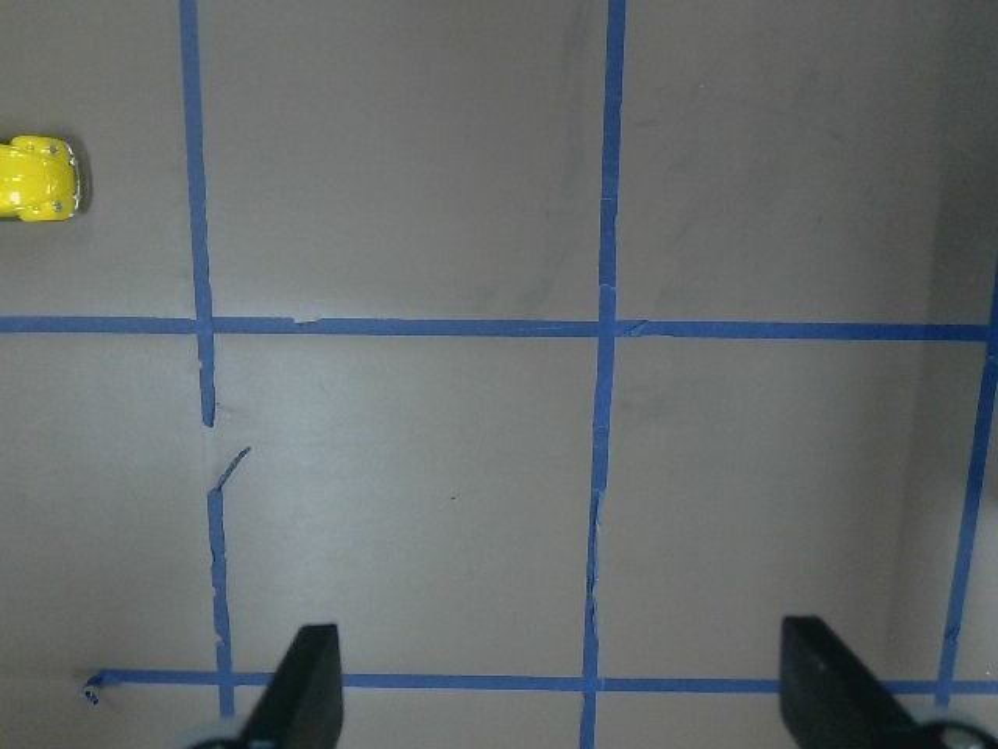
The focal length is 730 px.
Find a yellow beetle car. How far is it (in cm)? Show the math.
Pixel: (39, 170)
Opposite edges: (40, 136), (40, 220)
Size in the image = 220 − 136 = 84 px
True size ≈ 4.7 cm
Distance from the camera = focal length × true size ÷ size in the image = 730 × 4.7 ÷ 84 = 40.8 cm
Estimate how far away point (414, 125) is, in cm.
42.3
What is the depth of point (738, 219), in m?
0.432
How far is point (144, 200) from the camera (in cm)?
43.3
